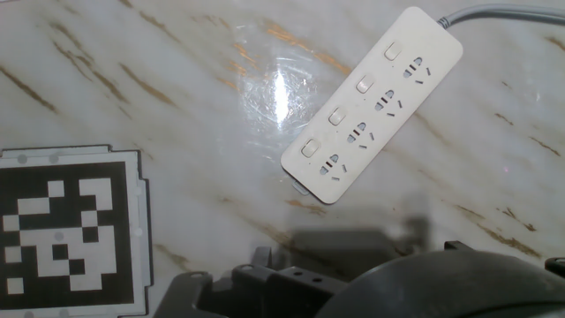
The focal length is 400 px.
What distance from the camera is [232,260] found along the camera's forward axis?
428 millimetres

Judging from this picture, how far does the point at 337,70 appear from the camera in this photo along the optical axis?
1.396ft

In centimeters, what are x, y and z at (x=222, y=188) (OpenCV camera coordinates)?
(-7.0, 3.0, 42.7)

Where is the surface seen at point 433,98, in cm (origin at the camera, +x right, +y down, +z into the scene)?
(15.4, -6.6, 42.5)

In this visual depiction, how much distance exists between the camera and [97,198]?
1.394 ft

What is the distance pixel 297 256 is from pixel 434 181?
0.167 metres

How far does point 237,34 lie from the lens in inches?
16.73

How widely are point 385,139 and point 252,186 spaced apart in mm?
147

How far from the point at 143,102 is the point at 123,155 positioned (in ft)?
0.200

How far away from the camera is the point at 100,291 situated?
42.7cm

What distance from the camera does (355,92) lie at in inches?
15.64

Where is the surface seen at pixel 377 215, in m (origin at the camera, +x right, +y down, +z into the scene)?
(0.095, 0.058, 0.426)

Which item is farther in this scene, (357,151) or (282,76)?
(282,76)

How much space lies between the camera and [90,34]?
426 mm

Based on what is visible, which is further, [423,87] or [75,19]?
[75,19]

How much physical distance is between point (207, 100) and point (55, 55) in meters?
0.168

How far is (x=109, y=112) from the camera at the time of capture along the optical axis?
42.7 cm

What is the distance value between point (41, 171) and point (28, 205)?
38 millimetres

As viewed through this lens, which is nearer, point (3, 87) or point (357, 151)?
point (357, 151)

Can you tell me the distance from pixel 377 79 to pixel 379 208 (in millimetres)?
135

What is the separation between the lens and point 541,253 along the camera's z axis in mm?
426
